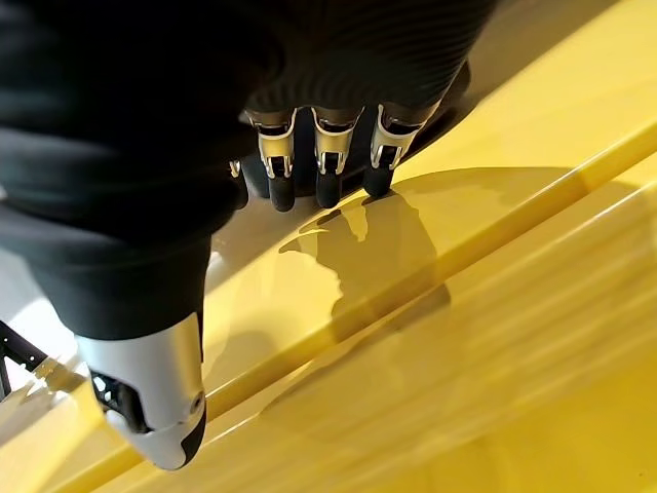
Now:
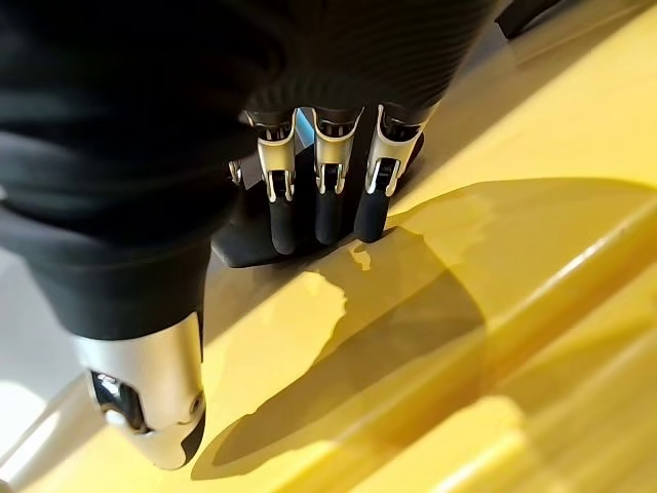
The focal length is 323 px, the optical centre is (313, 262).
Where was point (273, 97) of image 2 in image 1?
on the gripper
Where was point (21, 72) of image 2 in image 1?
on the gripper
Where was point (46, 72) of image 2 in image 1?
on the gripper
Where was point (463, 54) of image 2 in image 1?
on the gripper
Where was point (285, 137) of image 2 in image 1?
on the gripper
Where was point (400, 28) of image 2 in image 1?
on the gripper
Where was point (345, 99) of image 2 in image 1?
on the gripper
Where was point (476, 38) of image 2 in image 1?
on the gripper
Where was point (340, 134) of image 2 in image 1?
on the gripper
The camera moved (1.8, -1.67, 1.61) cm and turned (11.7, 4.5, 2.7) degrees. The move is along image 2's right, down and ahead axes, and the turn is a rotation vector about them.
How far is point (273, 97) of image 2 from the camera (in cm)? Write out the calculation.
In image 1: it moves with the camera, so can't triangulate
Estimated depth ≈ 7.4 cm
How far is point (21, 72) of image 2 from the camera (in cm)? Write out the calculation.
In image 1: it moves with the camera, so can't triangulate
Estimated depth ≈ 3.7 cm
